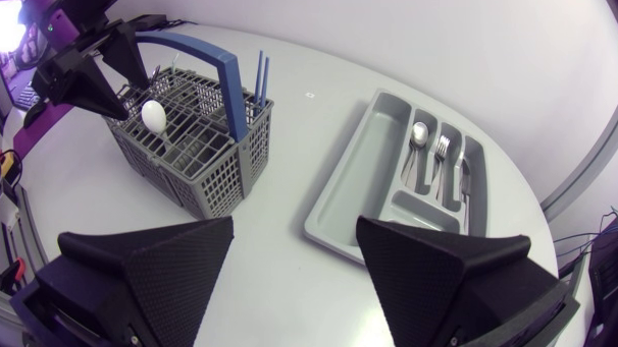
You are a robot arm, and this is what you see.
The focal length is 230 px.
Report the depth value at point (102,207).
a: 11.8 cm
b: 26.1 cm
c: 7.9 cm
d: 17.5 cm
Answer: b
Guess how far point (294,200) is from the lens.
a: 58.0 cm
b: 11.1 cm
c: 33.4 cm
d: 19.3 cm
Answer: c
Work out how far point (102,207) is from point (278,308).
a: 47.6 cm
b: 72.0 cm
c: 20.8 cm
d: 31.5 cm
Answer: d
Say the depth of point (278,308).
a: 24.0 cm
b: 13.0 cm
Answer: a
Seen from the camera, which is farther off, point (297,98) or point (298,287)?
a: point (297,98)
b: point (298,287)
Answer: a
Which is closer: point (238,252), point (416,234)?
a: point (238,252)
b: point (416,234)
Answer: b
